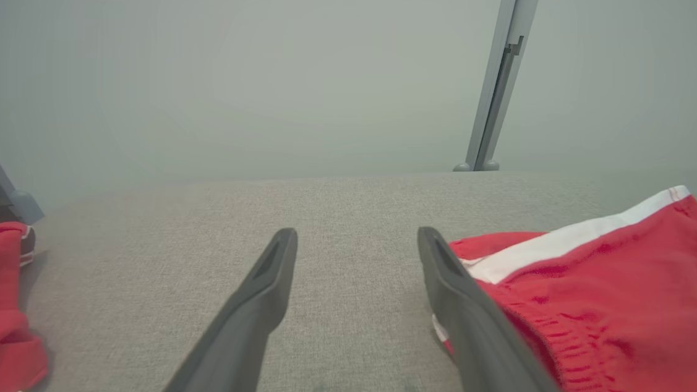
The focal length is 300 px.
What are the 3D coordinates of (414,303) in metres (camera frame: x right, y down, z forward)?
(0.045, 0.073, 0.201)

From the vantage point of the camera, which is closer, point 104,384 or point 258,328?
point 258,328

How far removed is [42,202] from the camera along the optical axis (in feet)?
2.137

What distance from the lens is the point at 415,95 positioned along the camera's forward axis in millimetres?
617

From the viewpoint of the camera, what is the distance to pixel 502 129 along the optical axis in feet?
2.243

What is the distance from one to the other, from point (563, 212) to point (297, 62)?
0.485 metres

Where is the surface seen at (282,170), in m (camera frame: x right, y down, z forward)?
(-0.141, -0.054, 0.668)

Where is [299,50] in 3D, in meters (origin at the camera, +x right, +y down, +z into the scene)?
(-0.086, -0.258, 0.555)

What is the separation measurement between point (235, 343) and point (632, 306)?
23.8 cm

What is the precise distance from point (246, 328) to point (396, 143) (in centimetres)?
62.7

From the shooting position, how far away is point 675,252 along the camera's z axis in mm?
213

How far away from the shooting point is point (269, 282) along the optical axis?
3.11 inches

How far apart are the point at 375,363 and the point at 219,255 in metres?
0.156

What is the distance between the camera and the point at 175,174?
65.0 cm

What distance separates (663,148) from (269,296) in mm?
1071

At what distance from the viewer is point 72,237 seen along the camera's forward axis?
293mm

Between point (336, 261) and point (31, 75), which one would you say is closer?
point (336, 261)

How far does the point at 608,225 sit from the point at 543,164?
0.575 meters

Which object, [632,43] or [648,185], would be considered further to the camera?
[632,43]

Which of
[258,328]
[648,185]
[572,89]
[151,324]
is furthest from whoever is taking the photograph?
[572,89]

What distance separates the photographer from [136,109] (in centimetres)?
57.6

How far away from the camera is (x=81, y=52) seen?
519 millimetres

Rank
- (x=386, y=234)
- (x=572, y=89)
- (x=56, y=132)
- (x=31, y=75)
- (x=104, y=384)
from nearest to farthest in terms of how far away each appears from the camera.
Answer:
1. (x=104, y=384)
2. (x=386, y=234)
3. (x=31, y=75)
4. (x=56, y=132)
5. (x=572, y=89)
